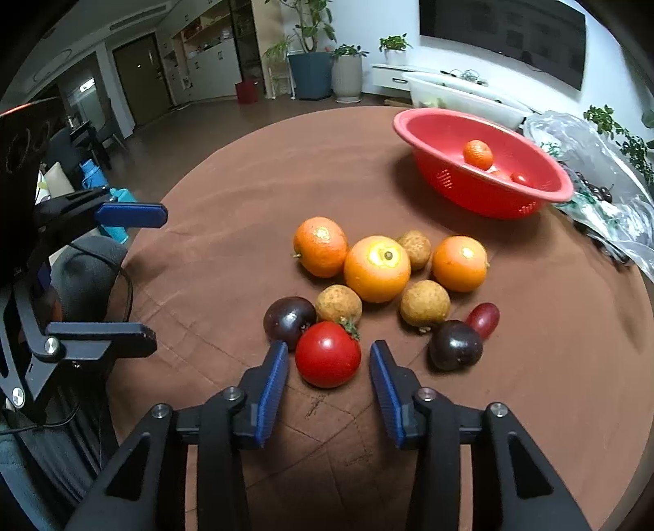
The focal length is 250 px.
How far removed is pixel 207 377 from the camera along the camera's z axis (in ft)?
0.418

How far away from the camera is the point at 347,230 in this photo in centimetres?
18.8

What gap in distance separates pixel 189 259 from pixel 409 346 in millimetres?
178

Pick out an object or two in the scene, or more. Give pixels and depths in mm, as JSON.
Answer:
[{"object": "small red oval fruit", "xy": [483, 320], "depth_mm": 121}, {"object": "dark purple round fruit", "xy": [290, 320], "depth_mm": 125}, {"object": "tan rough-skinned small fruit", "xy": [339, 304], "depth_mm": 125}, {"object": "round red tomato", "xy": [328, 354], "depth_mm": 106}, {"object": "brown cloth-covered counter", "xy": [228, 172], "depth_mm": 268}, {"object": "red plastic colander bowl", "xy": [482, 196], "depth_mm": 160}]

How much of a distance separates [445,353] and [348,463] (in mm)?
72

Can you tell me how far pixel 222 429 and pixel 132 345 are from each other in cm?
5.4

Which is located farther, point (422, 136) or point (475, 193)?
point (422, 136)

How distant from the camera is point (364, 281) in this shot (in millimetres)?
128

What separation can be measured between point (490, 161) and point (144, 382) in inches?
14.88

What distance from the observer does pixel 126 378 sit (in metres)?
0.125

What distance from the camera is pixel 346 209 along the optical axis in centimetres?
20.4

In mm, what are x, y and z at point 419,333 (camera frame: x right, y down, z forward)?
(53, 28, 136)

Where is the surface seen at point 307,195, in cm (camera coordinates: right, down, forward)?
(-1.8, -8.1, 21.9)

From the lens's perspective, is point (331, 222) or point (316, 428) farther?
point (331, 222)

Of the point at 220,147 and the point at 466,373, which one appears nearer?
the point at 466,373

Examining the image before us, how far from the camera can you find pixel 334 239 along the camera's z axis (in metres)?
0.141

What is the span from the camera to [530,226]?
18.4 cm

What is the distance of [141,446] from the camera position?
4.7 cm
